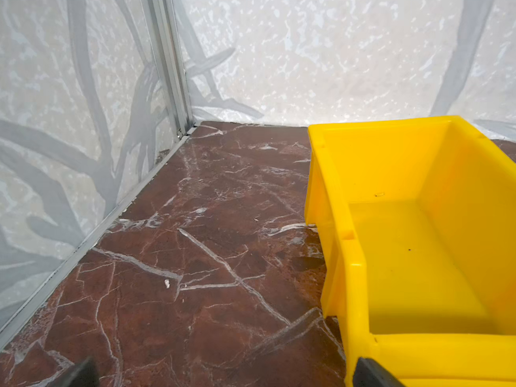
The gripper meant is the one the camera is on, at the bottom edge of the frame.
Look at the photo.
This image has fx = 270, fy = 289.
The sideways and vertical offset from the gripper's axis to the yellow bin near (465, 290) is 7.1 in right and 1.7 in down.
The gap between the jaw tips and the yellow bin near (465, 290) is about 8.2 in.
